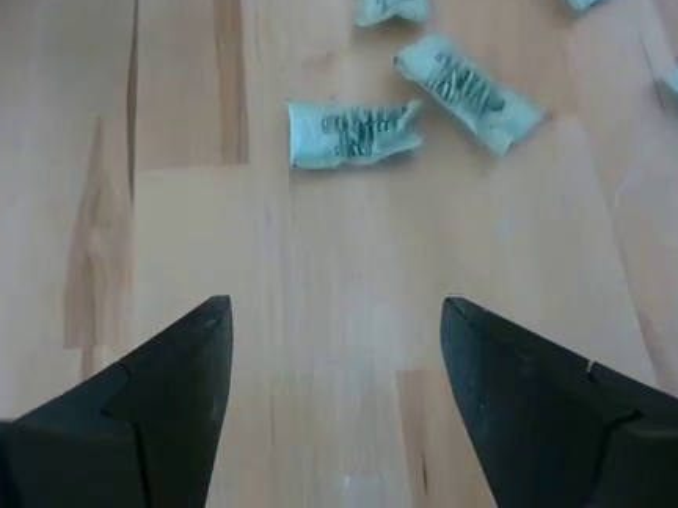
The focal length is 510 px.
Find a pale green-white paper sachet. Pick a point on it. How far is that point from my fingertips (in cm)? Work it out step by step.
Where the fingertips would meet: at (340, 319), depth ≈ 11.0 cm
Pale green-white paper sachet: at (499, 116), depth ≈ 19.3 cm
Forward = object depth - fingertip depth = 19.3 - 11.0 = 8.3 cm
Right of the fingertips ≈ 6.9 cm
Down from the fingertips ≈ -6.2 cm
Straight-line distance = sqrt(forward^2 + right^2 + down^2) = sqrt(8.3^2 + 6.9^2 + (-6.2)^2) = 12.4 cm
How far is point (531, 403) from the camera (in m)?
0.073
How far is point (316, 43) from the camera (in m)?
0.209
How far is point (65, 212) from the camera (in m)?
0.186
